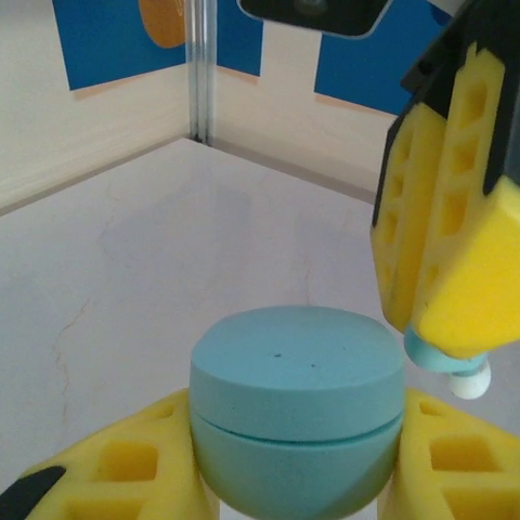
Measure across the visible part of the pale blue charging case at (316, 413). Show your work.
True size: about 3.5 cm
Edges: (191, 413), (402, 413)
Size in pixels = 402 - 191 = 211 px
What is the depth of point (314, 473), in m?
0.062
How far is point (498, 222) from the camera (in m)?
0.073
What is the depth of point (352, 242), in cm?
60.6
